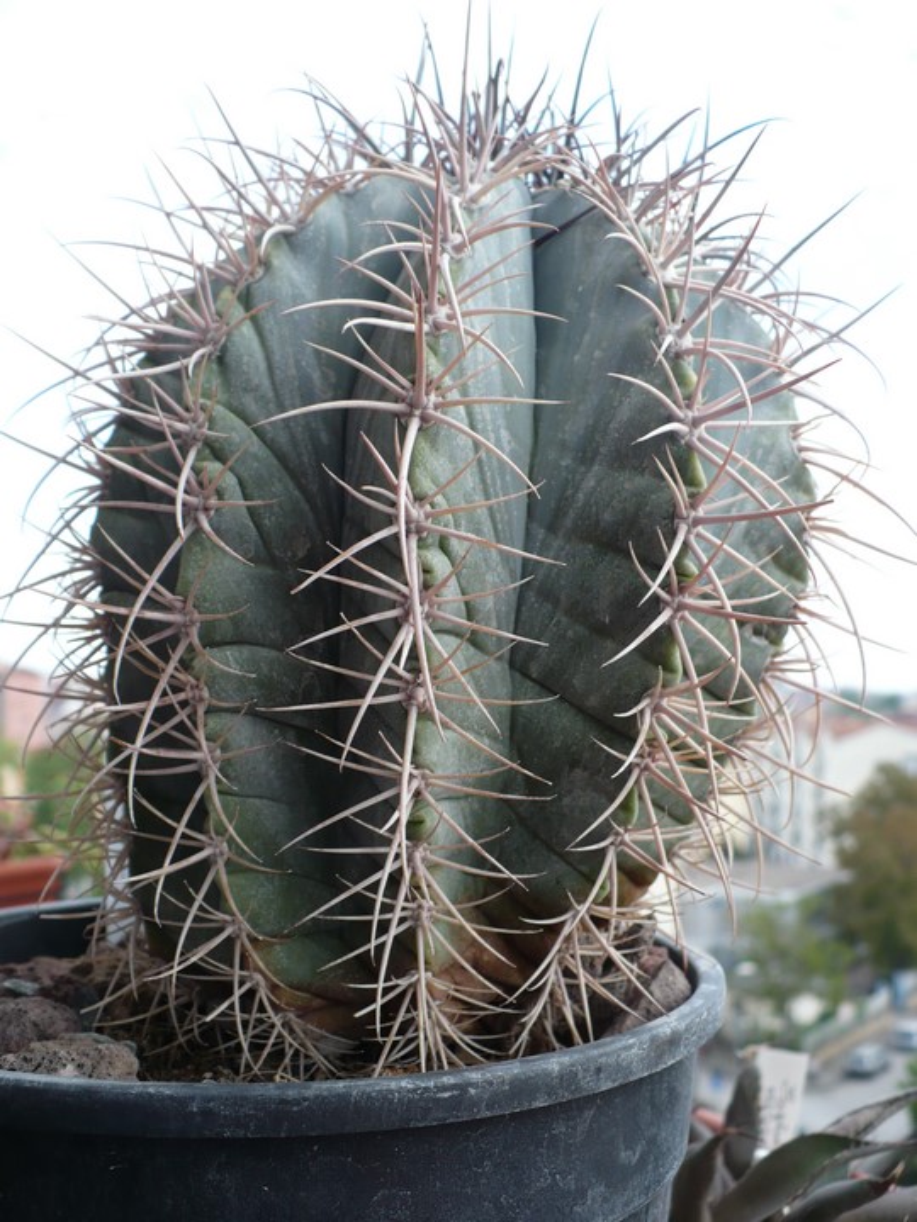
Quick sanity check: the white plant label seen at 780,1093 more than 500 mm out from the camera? yes
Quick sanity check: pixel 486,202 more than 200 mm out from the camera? yes
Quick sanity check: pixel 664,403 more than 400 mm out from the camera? yes
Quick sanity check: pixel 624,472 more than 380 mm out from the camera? yes
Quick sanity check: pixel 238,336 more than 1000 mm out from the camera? no
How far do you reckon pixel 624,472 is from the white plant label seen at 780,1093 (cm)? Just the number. 27.8
